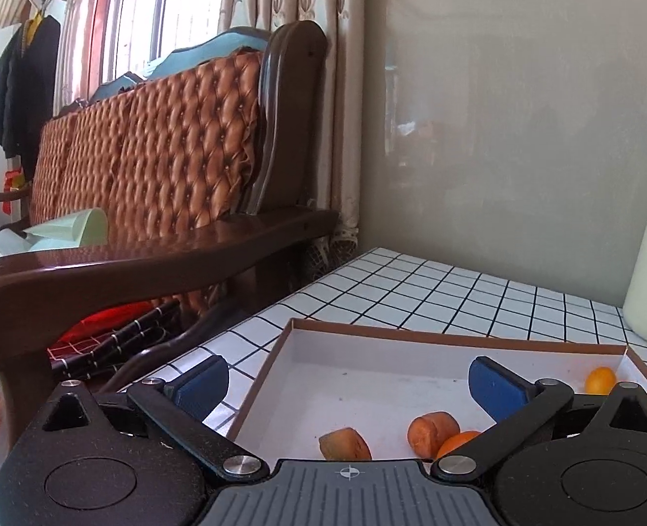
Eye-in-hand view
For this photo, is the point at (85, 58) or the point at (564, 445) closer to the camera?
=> The point at (564, 445)
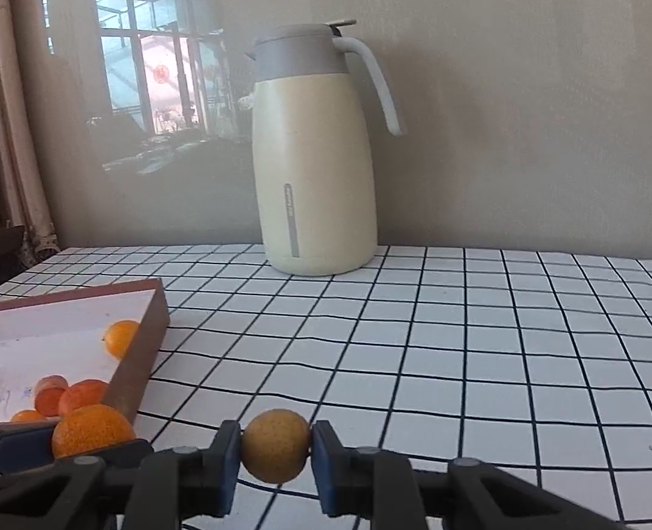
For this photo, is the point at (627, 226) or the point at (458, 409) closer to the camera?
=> The point at (458, 409)
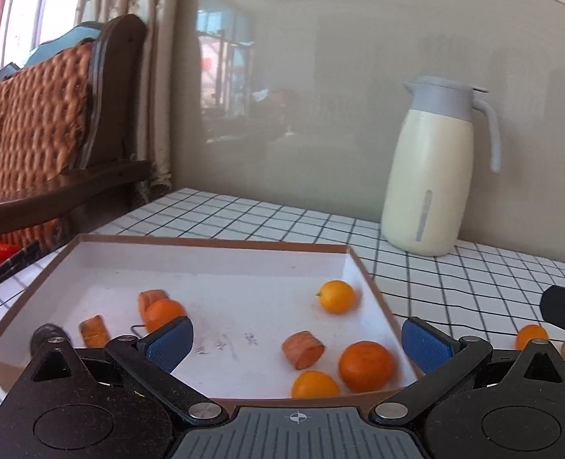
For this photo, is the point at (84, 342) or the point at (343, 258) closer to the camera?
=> The point at (84, 342)
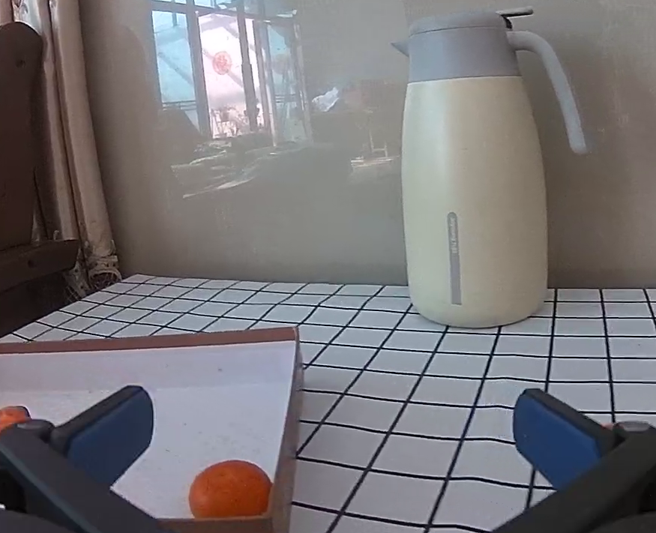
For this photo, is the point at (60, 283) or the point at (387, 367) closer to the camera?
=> The point at (387, 367)
